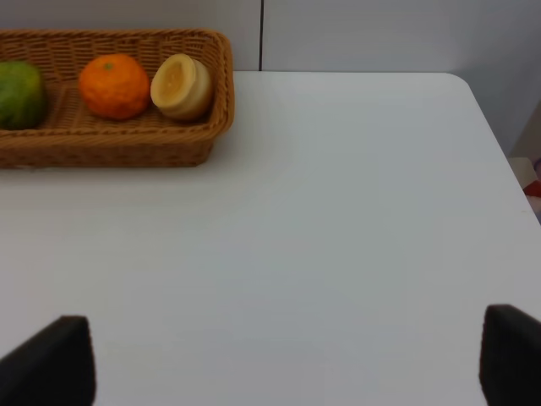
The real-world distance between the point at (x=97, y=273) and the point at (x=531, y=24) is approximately 59.3 cm.
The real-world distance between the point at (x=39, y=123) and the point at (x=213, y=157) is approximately 19.6 cm.
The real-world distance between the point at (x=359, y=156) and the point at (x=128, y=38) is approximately 30.5 cm.
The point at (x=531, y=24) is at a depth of 64.5 cm.
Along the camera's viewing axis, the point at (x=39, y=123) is 57.0 cm out.
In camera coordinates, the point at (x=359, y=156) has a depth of 57.5 cm.
